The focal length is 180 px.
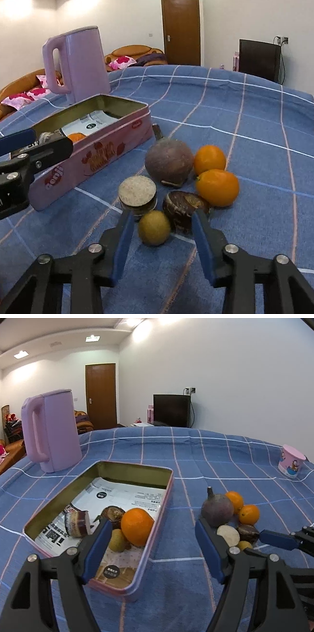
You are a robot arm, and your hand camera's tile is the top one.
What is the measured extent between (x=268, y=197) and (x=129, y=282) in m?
0.16

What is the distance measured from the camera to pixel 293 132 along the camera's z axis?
25.4 centimetres

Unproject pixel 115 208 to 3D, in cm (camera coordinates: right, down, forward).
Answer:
(-4.1, 4.9, 16.4)

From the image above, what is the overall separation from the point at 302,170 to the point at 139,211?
21.4cm

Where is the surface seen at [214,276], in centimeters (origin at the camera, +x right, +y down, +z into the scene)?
(2.4, 4.9, 5.8)

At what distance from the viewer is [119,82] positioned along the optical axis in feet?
1.65

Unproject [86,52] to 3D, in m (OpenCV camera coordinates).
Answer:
(-0.186, -0.277, 0.381)

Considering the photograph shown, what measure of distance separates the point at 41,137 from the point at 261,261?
11.69 inches

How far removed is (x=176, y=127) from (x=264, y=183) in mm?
158

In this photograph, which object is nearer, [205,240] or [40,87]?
[205,240]

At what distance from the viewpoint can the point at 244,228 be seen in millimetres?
133

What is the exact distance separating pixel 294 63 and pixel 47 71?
5.515 feet

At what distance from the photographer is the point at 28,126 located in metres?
0.37

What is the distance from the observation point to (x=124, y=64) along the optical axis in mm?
3093

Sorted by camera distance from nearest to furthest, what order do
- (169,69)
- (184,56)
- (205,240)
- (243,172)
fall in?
(205,240) < (243,172) < (169,69) < (184,56)

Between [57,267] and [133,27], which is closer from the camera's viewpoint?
[57,267]

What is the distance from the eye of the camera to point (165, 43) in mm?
3623

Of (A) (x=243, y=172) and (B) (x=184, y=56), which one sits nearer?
(A) (x=243, y=172)

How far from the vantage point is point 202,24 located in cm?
329.5

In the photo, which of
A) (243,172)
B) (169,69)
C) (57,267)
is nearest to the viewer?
(57,267)

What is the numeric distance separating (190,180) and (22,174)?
0.15 meters

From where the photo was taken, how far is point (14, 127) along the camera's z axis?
36.3 centimetres

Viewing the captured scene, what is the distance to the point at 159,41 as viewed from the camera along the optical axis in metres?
3.58
